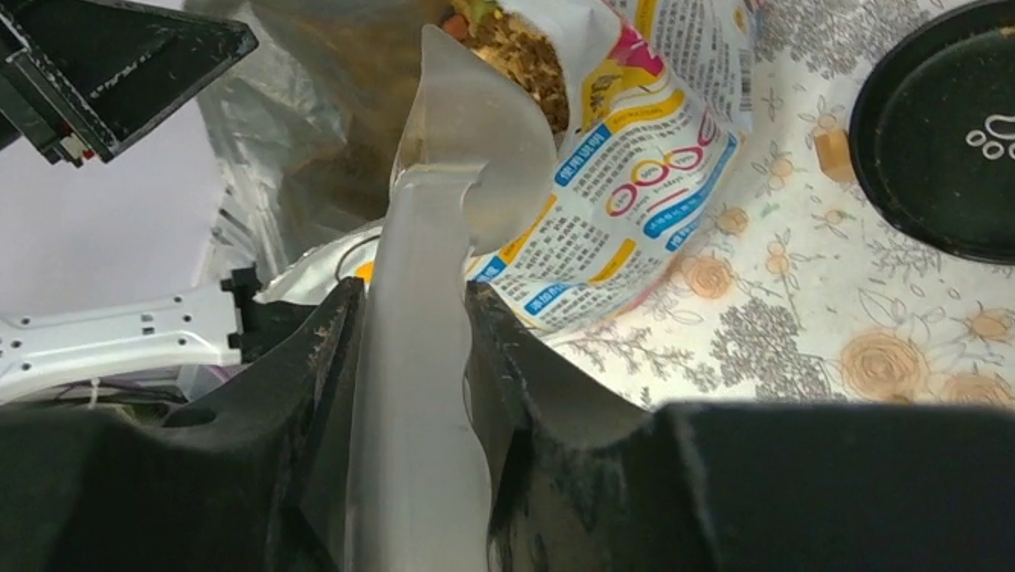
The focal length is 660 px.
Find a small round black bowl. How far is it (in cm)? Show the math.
Location: (954, 121)
Edges: (954, 9), (954, 253)
Size in pixels = 253 - 9 = 244 px
Actual size: about 11.9 cm
Distance from the camera = focal length * actual size / size in pixels = 660 * 11.9 / 244 = 32.2 cm
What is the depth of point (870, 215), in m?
0.38
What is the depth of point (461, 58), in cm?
18.3
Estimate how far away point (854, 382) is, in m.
0.37
